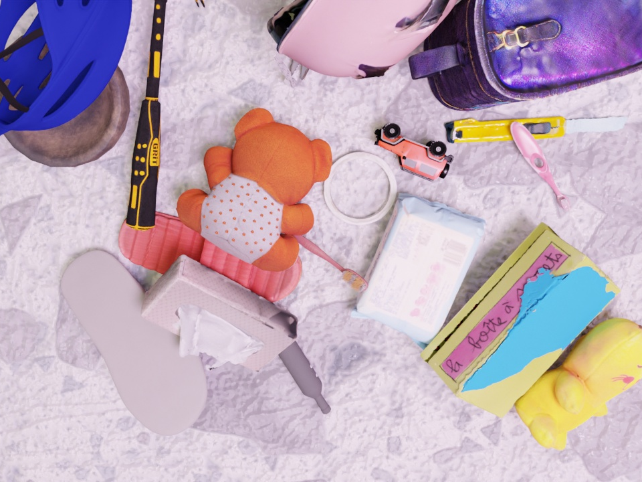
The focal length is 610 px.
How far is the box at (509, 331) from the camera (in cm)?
74.5
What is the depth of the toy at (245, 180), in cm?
74.3
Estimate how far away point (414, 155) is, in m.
0.726
